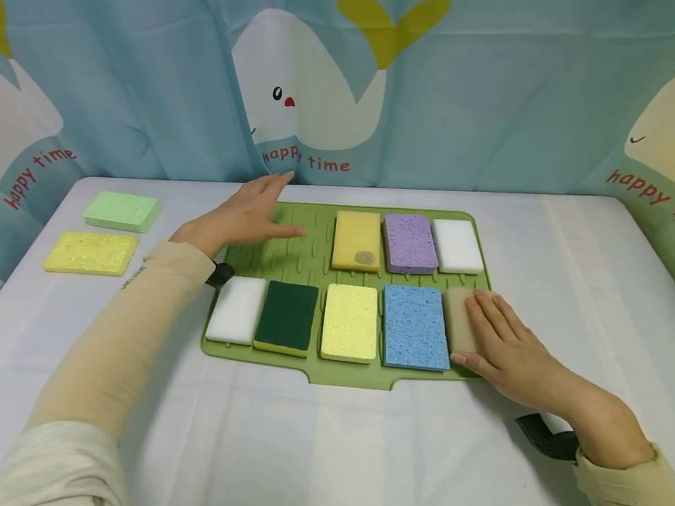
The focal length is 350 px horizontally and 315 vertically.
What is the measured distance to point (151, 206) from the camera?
560mm

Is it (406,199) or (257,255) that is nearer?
(257,255)

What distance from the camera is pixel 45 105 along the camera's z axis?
1.667 ft

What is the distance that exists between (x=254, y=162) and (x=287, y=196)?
4.40 inches

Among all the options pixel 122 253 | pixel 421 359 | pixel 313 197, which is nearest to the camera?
pixel 421 359

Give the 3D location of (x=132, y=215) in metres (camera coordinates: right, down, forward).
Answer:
(-0.340, -0.069, 0.541)

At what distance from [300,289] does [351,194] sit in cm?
24.2

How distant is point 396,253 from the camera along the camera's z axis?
1.705ft

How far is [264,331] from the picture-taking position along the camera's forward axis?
0.434 metres

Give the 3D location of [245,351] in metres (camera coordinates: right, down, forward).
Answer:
(-0.121, 0.144, 0.444)

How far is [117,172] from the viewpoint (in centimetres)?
63.9

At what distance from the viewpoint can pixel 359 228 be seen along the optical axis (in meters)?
0.545

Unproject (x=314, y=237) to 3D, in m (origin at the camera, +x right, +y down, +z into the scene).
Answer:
(-0.038, -0.027, 0.558)

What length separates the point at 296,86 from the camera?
495 mm

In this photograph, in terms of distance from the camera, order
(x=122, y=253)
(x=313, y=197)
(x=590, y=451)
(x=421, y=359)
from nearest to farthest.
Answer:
(x=590, y=451), (x=421, y=359), (x=122, y=253), (x=313, y=197)

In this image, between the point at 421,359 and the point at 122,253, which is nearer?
the point at 421,359

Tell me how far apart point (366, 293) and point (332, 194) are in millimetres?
229

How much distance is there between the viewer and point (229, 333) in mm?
432

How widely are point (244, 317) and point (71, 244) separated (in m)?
0.325

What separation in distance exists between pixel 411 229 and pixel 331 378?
0.889 feet

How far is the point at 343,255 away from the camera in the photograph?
514 millimetres

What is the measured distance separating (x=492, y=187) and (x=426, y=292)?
0.294 metres

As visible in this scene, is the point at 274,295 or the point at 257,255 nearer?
the point at 274,295
